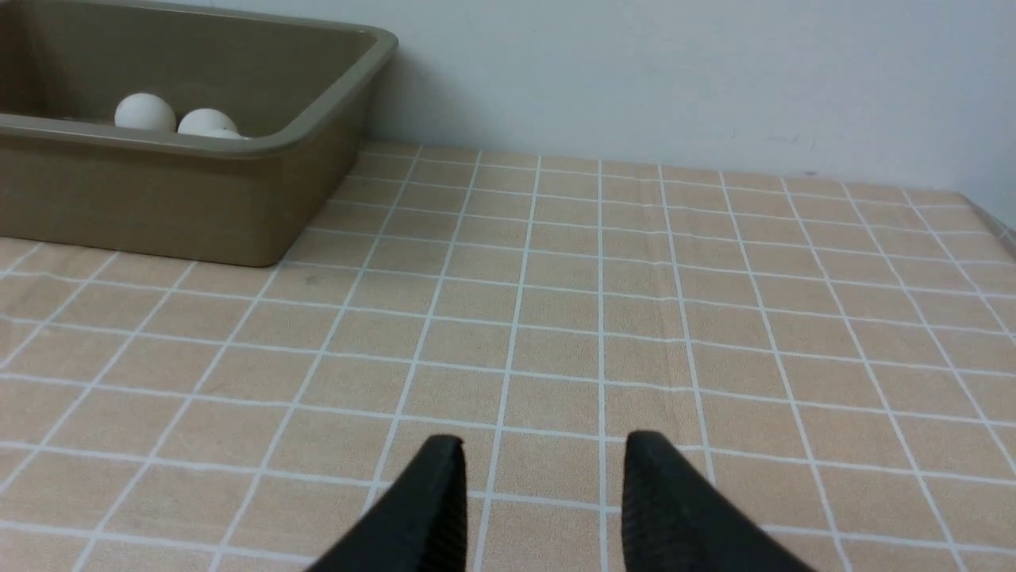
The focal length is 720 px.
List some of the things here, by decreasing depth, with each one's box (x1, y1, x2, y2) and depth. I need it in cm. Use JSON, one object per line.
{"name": "brown plastic bin", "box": [0, 0, 397, 266], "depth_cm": 54.1}
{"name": "white round object", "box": [114, 93, 176, 132], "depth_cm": 51.7}
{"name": "white round object", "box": [177, 108, 237, 135], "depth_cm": 50.2}

